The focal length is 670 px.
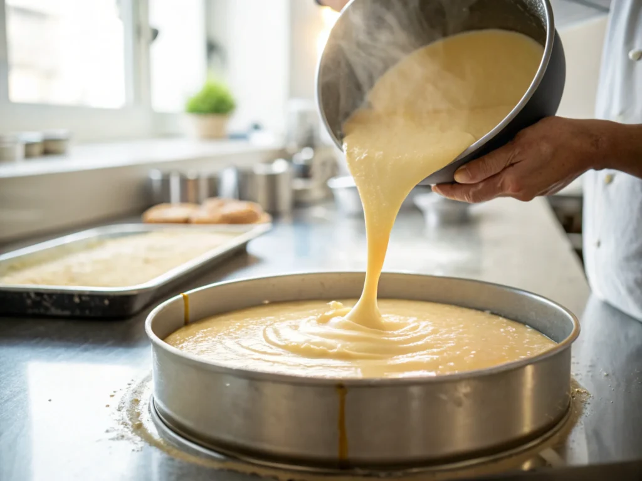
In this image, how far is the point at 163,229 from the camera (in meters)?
1.94

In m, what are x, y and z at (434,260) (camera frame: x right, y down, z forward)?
(0.31, 0.05, 1.80)

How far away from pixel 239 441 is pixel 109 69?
122 inches

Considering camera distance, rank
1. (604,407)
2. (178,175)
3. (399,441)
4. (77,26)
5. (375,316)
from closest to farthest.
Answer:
(399,441) < (604,407) < (375,316) < (178,175) < (77,26)

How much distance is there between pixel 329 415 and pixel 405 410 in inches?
3.0

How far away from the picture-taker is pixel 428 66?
1196 millimetres

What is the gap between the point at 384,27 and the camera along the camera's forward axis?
1186mm

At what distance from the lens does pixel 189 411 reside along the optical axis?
0.73 metres

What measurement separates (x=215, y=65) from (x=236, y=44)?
20 centimetres

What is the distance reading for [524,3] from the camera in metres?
1.05

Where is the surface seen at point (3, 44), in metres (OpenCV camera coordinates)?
(-1.13, -0.70, 2.38)

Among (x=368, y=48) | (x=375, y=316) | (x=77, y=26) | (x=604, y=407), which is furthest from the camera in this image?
(x=77, y=26)

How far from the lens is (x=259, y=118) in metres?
4.58

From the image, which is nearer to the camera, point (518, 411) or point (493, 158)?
point (518, 411)

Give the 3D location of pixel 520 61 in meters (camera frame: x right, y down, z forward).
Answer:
(0.32, -0.29, 1.08)

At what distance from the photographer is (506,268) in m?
1.70

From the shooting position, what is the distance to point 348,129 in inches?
46.8

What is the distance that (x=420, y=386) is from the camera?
65 centimetres

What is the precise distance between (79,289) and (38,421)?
0.42 m

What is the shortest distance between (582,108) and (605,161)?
63.1 inches

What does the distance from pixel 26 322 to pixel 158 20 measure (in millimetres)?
3212

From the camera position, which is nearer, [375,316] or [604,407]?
[604,407]

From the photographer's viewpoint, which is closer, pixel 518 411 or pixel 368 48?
pixel 518 411
